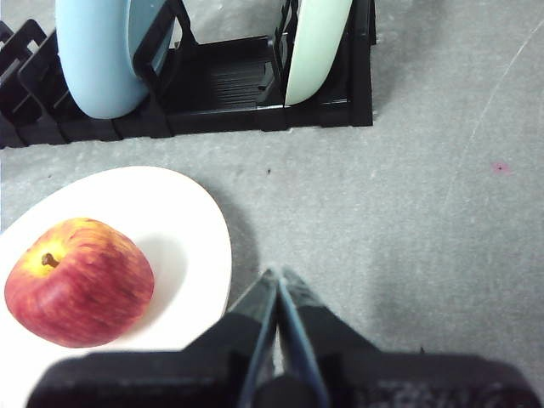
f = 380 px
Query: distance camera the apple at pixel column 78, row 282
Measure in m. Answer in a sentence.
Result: The distance from the camera to the apple at pixel column 78, row 282 is 0.199 m.
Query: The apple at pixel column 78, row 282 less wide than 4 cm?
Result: no
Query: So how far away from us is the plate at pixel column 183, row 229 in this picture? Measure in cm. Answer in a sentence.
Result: The depth of the plate at pixel column 183, row 229 is 28.2 cm.
